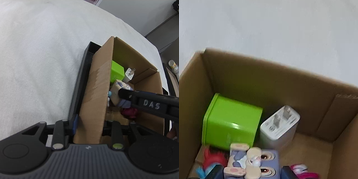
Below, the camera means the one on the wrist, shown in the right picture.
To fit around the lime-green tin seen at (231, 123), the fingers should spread 5.0 centimetres.
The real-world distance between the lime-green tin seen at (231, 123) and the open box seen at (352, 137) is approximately 10.9 centimetres.
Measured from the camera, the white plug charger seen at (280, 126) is 18.9 centimetres away.
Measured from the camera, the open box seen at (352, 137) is 16.6 centimetres away.
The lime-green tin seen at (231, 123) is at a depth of 18.6 centimetres.
